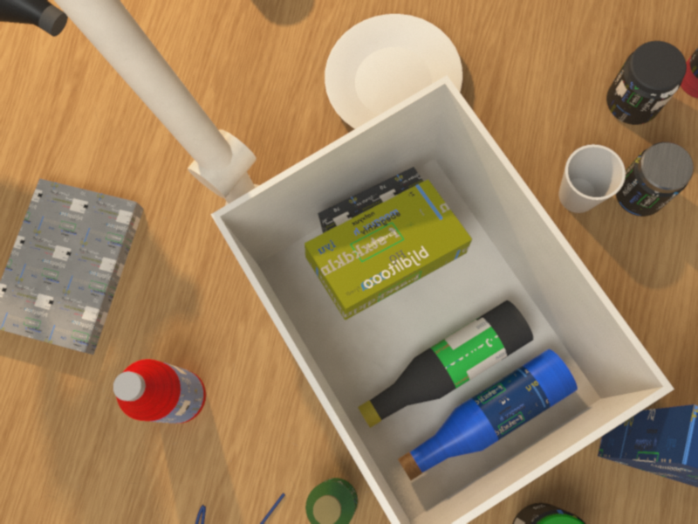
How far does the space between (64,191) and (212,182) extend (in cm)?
32.1

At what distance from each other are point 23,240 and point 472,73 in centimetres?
66.9

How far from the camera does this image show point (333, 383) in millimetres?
928

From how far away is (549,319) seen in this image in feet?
3.006

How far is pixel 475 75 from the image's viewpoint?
102.3 centimetres

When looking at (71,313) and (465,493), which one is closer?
(465,493)

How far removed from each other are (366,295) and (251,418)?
265mm

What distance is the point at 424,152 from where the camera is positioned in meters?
0.947

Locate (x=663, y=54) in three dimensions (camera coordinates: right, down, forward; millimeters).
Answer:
(398, -262, 901)

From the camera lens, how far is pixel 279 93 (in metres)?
1.036

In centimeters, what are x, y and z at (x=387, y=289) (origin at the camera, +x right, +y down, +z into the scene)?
(4.3, 3.1, 79.7)

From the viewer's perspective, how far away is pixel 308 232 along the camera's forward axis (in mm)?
974

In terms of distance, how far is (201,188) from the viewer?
3.307 feet

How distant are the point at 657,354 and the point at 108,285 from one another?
0.723 m

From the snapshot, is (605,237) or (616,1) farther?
(616,1)

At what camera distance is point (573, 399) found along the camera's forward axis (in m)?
0.904

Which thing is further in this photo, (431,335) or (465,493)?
(431,335)

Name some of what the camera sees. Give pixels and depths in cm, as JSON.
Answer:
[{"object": "bottle", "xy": [453, 361], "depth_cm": 86.5}, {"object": "plate", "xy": [386, 65], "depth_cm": 103.1}, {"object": "cup", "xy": [591, 177], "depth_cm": 95.9}]
